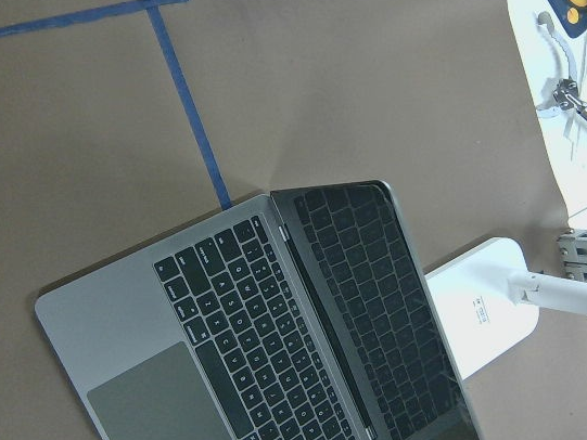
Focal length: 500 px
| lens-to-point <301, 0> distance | 48.6 cm |
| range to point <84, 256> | 40.8 cm |
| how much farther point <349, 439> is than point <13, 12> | 11.3 cm |
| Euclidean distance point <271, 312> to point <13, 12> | 32.3 cm |
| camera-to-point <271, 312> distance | 46.8 cm |
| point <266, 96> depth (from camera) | 47.1 cm |
